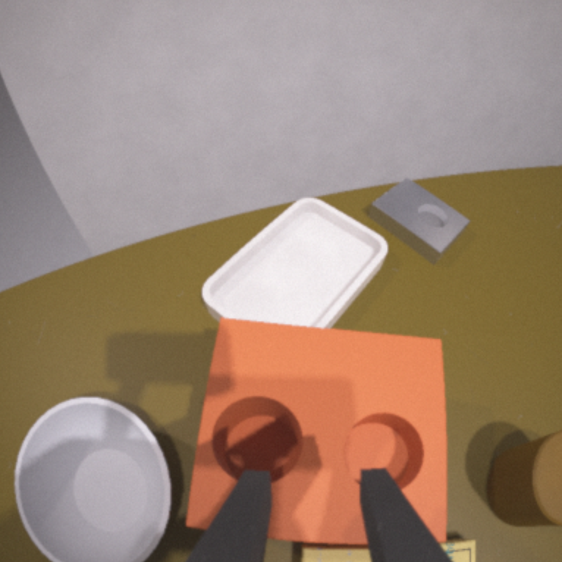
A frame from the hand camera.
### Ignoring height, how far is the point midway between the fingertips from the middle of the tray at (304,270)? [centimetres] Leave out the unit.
13.5

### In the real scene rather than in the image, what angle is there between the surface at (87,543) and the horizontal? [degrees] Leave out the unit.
50

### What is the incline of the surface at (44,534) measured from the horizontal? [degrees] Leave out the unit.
69

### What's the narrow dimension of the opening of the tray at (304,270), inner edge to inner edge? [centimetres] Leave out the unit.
6.7

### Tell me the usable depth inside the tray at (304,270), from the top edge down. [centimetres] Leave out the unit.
1.1

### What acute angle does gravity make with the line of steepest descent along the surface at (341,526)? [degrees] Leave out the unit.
90

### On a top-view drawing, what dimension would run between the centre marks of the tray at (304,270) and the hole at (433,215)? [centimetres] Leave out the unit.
11.4

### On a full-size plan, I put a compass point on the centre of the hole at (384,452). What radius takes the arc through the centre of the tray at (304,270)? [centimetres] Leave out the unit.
12.5

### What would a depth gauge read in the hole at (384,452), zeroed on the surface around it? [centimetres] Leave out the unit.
1.9

